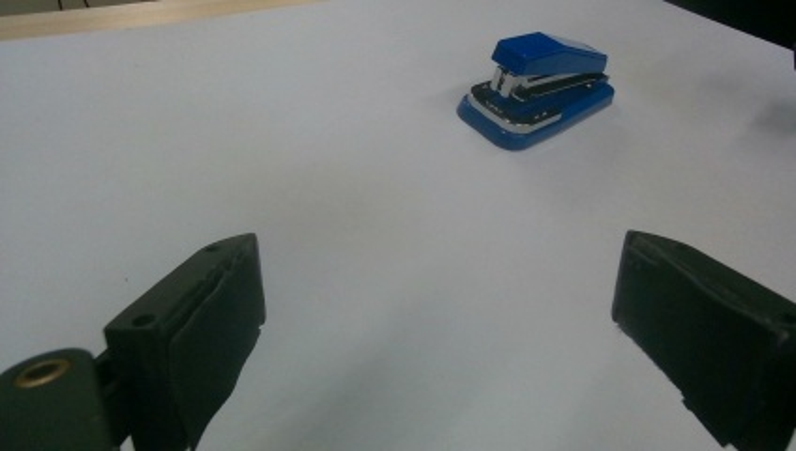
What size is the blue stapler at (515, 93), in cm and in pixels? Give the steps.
Actual size ≈ 10.8 cm
Edges: (462, 120), (598, 52)
Apparent size = √((598 − 462)² + (120 − 52)²) = 152 px
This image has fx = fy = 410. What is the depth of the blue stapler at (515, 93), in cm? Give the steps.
Depth = focal length × actual size ÷ apparent size = 410 × 10.8 ÷ 152 = 29.1 cm
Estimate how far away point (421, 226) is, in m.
0.208
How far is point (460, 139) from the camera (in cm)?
26.3
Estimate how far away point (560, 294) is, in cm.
19.2
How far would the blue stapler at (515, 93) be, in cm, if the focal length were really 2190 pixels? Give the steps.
Depth = focal length × actual size ÷ apparent size = 2190 × 10.8 ÷ 152 = 155.6 cm
